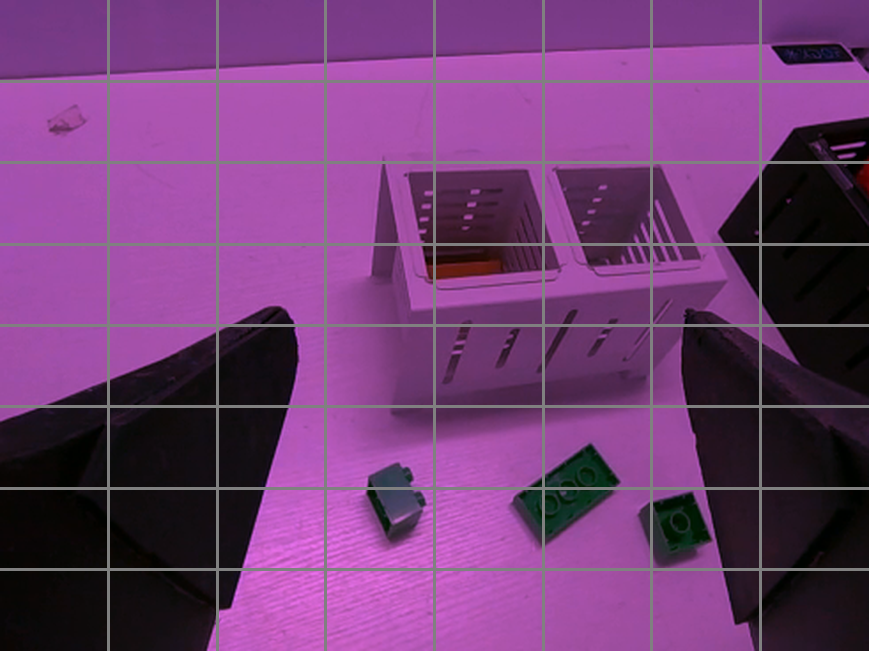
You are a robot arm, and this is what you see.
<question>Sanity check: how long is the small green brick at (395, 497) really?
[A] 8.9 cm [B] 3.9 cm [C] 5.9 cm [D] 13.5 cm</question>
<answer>[B] 3.9 cm</answer>
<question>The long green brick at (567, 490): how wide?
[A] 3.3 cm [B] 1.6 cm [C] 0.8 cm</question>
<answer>[A] 3.3 cm</answer>
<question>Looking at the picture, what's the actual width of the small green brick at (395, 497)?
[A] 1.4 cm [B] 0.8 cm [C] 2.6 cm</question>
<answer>[C] 2.6 cm</answer>
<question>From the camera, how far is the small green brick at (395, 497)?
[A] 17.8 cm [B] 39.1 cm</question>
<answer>[B] 39.1 cm</answer>
